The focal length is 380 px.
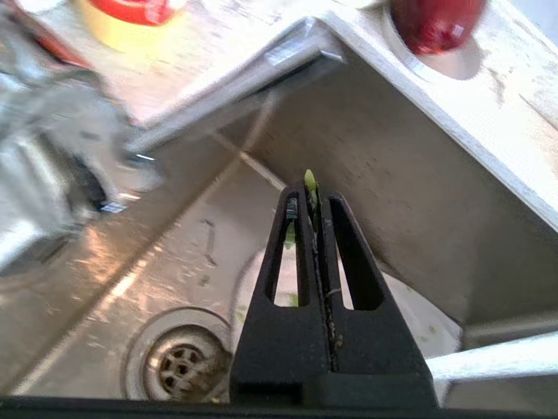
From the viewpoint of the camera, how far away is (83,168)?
0.134 m

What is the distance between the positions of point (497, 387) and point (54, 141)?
18.81 inches

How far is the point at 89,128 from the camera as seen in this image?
0.135 m

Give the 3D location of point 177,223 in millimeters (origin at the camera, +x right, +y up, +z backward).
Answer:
(-112, -15, -414)

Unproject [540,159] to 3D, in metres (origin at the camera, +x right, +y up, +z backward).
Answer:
(0.239, 0.045, -0.341)

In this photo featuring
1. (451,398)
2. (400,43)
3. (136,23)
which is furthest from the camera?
(451,398)

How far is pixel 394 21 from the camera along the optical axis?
1.059 ft

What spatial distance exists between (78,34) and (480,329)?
0.520 metres

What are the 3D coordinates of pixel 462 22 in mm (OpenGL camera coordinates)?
(150, 153, -305)

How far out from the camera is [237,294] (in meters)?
0.410

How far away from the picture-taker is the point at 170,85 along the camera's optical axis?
227 millimetres

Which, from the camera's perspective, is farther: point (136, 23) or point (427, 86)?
point (427, 86)

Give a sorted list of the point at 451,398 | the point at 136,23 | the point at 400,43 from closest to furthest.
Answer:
the point at 136,23
the point at 400,43
the point at 451,398

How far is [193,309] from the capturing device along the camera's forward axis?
1.283 feet

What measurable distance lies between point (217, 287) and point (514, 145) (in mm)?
321

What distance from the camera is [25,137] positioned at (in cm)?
12.2

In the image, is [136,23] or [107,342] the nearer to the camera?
[136,23]

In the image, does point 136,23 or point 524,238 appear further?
point 524,238

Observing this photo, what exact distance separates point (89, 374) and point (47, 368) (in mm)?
35

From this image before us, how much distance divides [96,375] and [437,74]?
1.318 feet

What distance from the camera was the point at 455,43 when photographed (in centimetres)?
31.8

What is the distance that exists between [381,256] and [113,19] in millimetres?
405

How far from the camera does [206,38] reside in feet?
0.830
